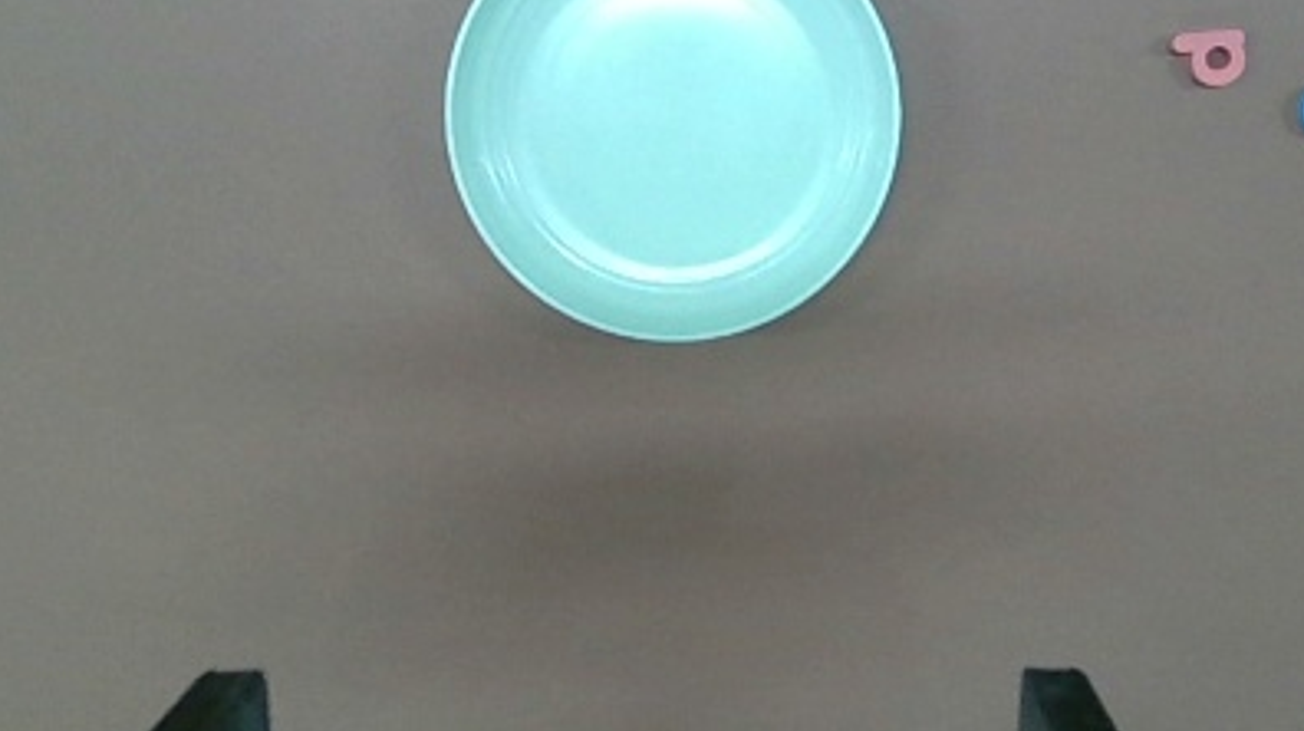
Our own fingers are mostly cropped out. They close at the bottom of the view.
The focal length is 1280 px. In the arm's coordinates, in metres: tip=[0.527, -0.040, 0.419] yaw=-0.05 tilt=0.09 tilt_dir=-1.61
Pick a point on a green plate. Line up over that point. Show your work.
Green plate: pixel (670, 80)
Where the gripper would land: (704, 187)
Offset right in the image ≈ -0.014 m
Offset up in the image ≈ 0.048 m
Image right, in the arm's axes = (cos(yaw), sin(yaw)) = (cos(-0.05), sin(-0.05)) = (0.999, -0.050)
Image up, in the arm's axes = (-sin(yaw), cos(yaw)) = (0.050, 0.999)
Move = offset right * image right + offset up * image up = -0.014 * (0.999, -0.050) + 0.048 * (0.050, 0.999) = (-0.012, 0.049) m
Target = tip + move = (0.527, -0.040) + (-0.012, 0.049) = (0.515, 0.009) m
Length of the move = sqrt((-0.012)^2 + 0.049^2) = 0.050 m
Already lined up (within 0.02 m)? 0.050 >= 0.02, so no
